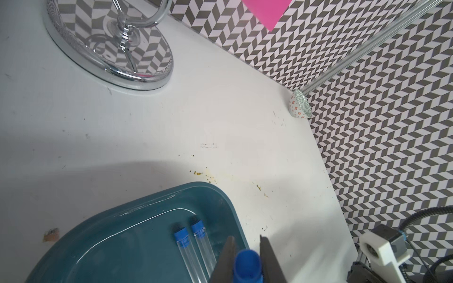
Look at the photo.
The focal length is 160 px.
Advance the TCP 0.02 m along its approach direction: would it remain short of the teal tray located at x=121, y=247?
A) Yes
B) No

A

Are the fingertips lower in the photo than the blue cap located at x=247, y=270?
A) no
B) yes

A

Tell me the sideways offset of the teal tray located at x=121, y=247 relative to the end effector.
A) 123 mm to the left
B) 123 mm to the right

A

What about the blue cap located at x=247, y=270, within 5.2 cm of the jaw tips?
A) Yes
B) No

A

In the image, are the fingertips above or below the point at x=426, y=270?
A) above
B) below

A

